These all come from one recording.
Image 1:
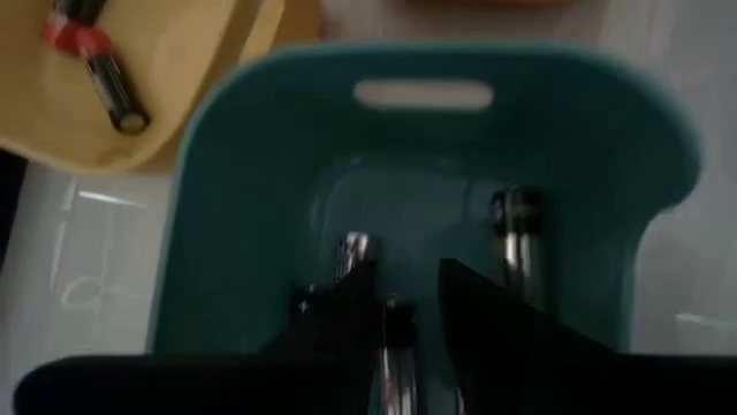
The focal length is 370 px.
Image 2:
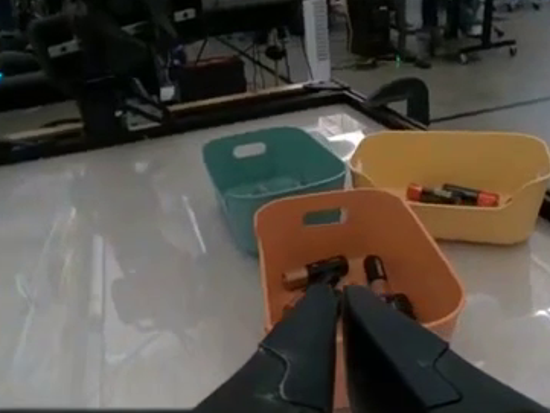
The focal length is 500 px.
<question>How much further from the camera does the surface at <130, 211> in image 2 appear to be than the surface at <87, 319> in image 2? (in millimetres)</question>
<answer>The range offset of the surface at <130, 211> in image 2 beyond the surface at <87, 319> in image 2 is 154mm.</answer>
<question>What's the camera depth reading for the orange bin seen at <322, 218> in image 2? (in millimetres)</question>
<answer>The orange bin seen at <322, 218> in image 2 is at a depth of 366mm.</answer>
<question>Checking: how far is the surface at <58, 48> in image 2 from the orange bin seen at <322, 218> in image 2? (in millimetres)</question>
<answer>The actual distance between the surface at <58, 48> in image 2 and the orange bin seen at <322, 218> in image 2 is close to 334mm.</answer>
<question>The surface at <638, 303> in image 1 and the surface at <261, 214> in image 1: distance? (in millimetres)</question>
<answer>distance from the surface at <638, 303> in image 1 to the surface at <261, 214> in image 1 is roughly 118mm</answer>
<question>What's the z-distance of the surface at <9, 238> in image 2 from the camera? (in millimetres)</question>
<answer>The surface at <9, 238> in image 2 sits 484mm from the camera.</answer>
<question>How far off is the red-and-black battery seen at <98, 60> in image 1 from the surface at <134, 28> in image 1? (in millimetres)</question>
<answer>In the real scene, the surface at <134, 28> in image 1 and the red-and-black battery seen at <98, 60> in image 1 are separated by 22mm, point to point.</answer>
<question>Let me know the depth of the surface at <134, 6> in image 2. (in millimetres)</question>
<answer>The camera is separated from the surface at <134, 6> in image 2 by 536mm.</answer>
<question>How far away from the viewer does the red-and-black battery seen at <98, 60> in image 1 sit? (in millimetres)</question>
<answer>The distance from the camera to the red-and-black battery seen at <98, 60> in image 1 is 164mm.</answer>
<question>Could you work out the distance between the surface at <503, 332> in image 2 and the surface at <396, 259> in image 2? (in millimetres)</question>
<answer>The surface at <503, 332> in image 2 and the surface at <396, 259> in image 2 are 79mm apart.</answer>
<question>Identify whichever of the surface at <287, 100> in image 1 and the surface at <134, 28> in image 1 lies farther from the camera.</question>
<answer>Between the surface at <287, 100> in image 1 and the surface at <134, 28> in image 1, the object deeper in the scene is the surface at <134, 28> in image 1.</answer>
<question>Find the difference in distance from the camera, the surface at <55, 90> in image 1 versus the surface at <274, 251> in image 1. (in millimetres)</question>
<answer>The depth gap between the surface at <274, 251> in image 1 and the farther surface at <55, 90> in image 1 is 51mm.</answer>
